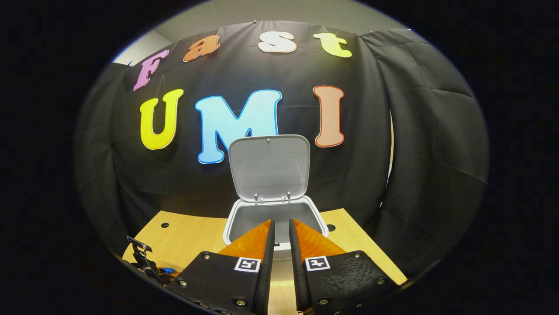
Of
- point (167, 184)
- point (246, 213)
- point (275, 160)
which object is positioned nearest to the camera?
point (275, 160)

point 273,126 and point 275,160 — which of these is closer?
point 275,160

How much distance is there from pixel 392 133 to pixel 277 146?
24.03 inches

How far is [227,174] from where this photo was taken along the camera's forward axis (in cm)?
53.9

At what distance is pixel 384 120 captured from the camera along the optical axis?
1.669 ft

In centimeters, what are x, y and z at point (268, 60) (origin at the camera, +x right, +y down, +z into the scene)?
(-4.7, -48.8, 44.2)

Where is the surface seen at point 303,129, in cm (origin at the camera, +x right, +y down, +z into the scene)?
(9.3, -14.2, 52.7)

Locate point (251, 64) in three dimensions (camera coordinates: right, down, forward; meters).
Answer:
(-0.118, -0.461, 0.439)

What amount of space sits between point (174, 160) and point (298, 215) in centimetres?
57.6

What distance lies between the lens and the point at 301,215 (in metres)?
0.383

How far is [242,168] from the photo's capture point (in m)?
0.324

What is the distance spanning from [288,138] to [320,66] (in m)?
0.486

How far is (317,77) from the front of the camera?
47.8 cm

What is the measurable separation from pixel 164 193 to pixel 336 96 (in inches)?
39.42

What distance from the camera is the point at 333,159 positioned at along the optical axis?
1.954ft

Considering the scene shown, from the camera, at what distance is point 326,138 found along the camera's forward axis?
0.554 metres

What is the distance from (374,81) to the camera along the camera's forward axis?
0.472 meters

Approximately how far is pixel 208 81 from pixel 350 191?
904mm

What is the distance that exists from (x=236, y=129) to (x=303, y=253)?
489 millimetres

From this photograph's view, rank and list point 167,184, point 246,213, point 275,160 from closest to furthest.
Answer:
point 275,160
point 246,213
point 167,184

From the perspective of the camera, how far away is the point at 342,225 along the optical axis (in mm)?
536

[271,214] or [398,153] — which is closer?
[271,214]

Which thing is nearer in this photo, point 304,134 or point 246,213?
point 246,213
